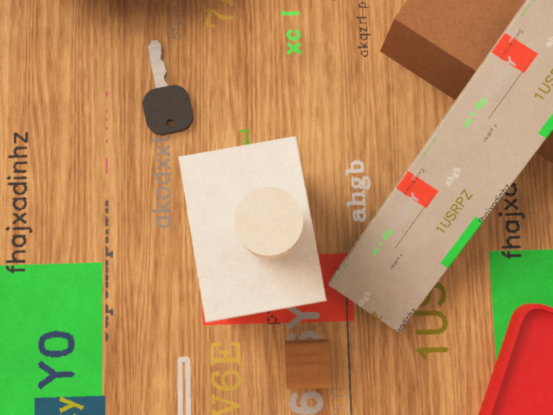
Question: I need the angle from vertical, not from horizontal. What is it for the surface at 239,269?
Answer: Around 90 degrees

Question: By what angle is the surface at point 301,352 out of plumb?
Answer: Around 90 degrees

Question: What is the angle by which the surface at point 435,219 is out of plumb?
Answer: Around 69 degrees

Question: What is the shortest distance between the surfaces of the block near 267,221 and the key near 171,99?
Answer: Around 1.2 in

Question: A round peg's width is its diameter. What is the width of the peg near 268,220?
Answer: Around 1.0 in

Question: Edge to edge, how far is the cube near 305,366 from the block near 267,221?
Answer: Around 0.7 in

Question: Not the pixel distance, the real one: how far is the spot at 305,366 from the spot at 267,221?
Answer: Around 4.3 in

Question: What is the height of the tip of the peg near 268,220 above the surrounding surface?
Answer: Around 1.3 in

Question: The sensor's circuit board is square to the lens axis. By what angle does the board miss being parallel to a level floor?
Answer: Around 7 degrees

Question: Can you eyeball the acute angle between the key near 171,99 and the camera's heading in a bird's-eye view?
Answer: Around 12 degrees

